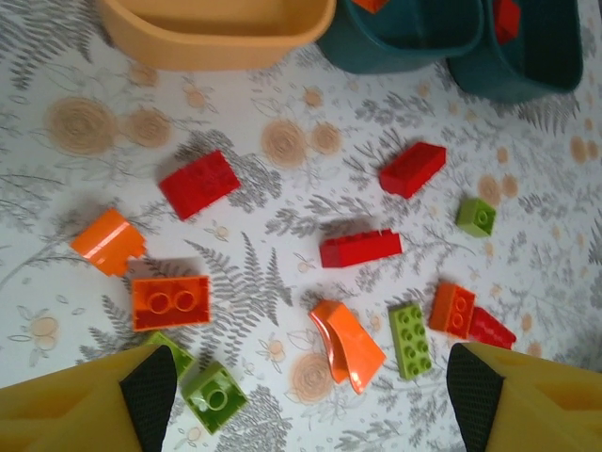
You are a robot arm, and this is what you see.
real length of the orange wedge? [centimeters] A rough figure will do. 7 centimetres.
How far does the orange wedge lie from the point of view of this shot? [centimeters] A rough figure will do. 28 centimetres.
